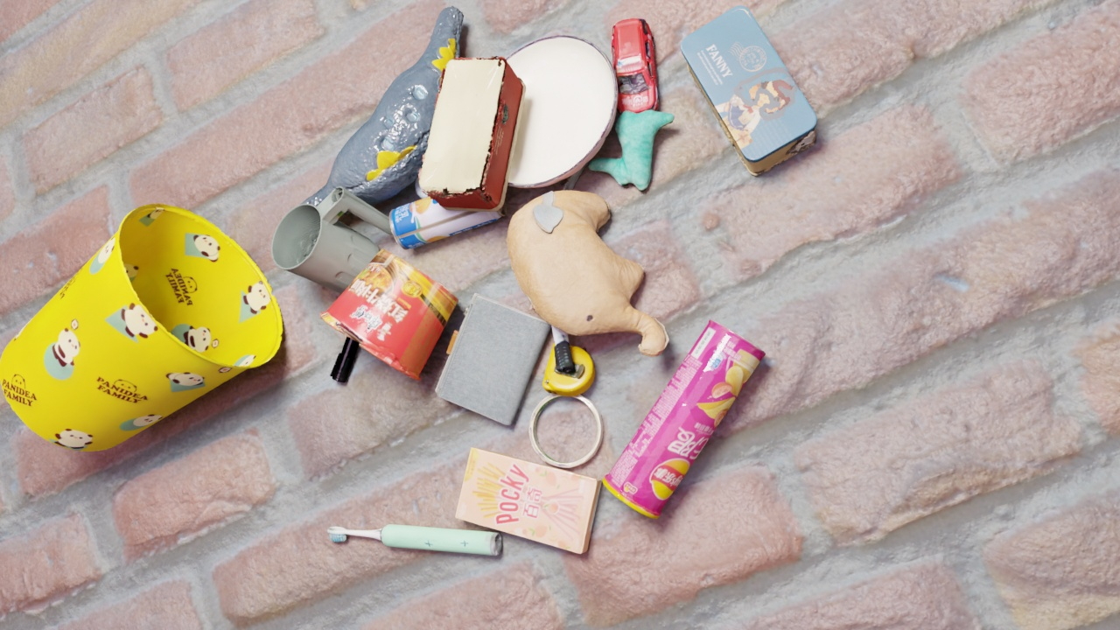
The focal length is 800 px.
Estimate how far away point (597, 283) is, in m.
0.851
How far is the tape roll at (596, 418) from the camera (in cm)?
91.7
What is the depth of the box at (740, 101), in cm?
88.6
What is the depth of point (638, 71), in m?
0.913
